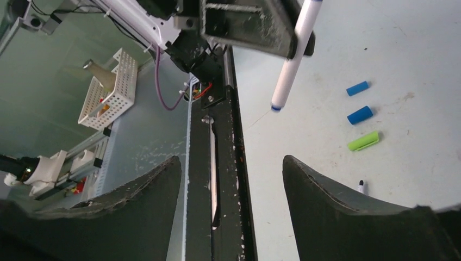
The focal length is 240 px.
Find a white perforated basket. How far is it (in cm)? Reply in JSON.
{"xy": [119, 100], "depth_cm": 79.9}
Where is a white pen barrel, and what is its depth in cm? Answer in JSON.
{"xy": [304, 18], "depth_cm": 12.4}
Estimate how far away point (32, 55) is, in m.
1.286
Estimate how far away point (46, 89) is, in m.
1.407
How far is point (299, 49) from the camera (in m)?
0.132
